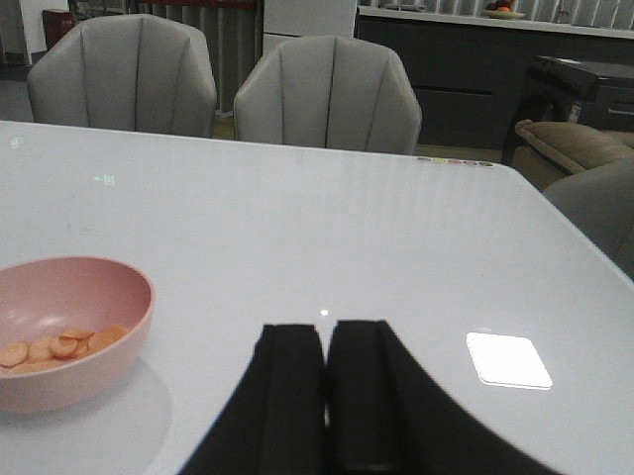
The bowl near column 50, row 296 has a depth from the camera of thirty-eight centimetres.
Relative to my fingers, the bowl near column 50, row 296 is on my left.
